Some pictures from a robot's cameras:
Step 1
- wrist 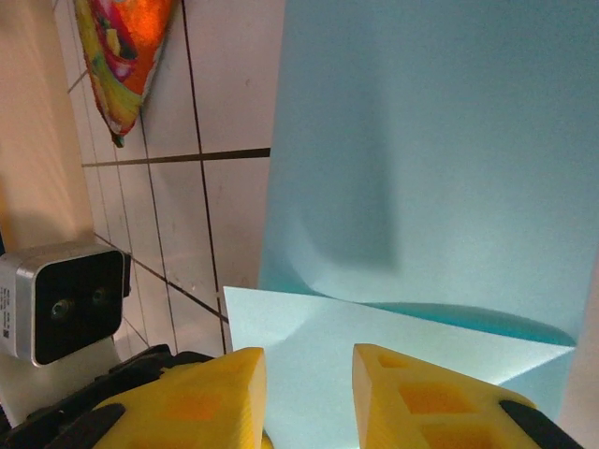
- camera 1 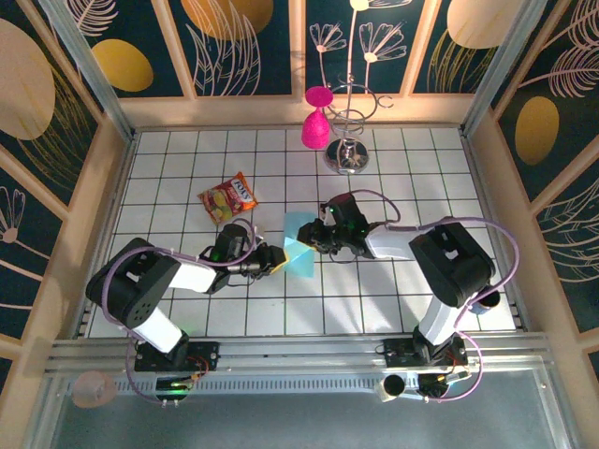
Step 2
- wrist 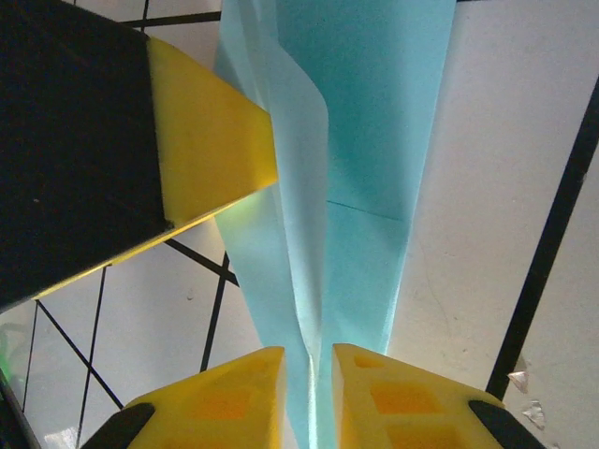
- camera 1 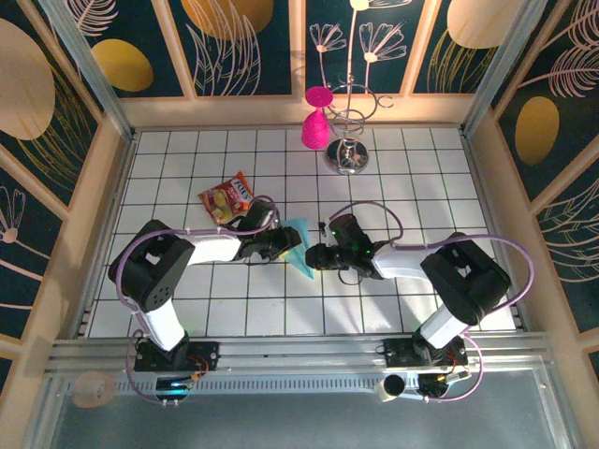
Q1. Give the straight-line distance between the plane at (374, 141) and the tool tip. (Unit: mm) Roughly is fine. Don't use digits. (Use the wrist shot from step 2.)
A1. Sixty-four millimetres

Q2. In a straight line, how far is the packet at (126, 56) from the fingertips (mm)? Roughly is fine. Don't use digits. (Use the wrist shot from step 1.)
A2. Two hundred twelve millimetres

